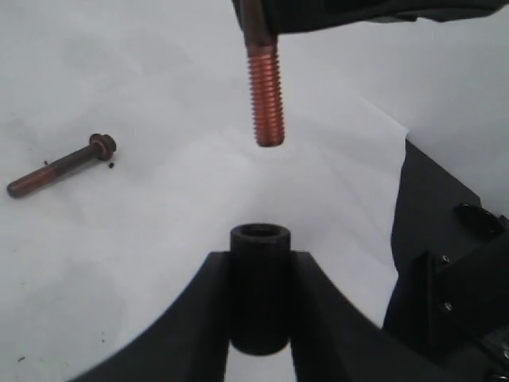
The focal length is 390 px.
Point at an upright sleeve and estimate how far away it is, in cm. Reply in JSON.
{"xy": [261, 298], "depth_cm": 10.2}
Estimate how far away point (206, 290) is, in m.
0.091
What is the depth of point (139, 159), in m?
0.294
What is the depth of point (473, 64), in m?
0.578
